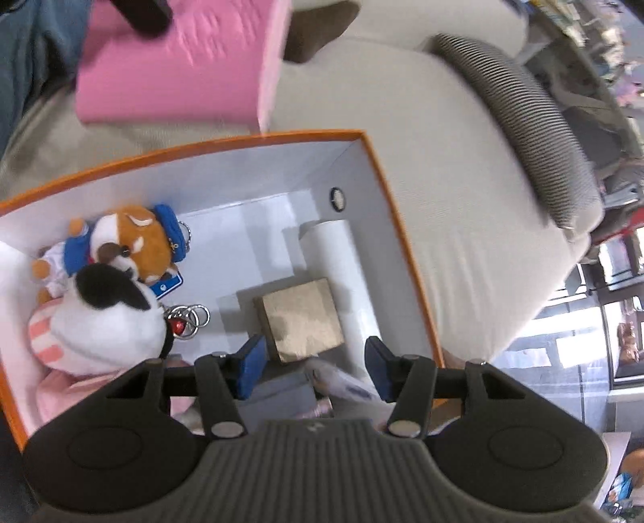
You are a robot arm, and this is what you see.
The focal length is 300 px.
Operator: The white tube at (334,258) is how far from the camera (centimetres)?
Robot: 24.9 centimetres
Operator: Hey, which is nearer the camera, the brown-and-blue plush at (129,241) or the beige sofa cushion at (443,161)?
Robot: The brown-and-blue plush
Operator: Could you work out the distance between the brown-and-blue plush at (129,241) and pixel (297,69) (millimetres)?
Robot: 338 millimetres
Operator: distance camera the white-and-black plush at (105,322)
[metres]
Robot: 0.134 metres
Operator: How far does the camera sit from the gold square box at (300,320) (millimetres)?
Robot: 228 millimetres
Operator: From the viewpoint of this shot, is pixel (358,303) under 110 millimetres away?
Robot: No
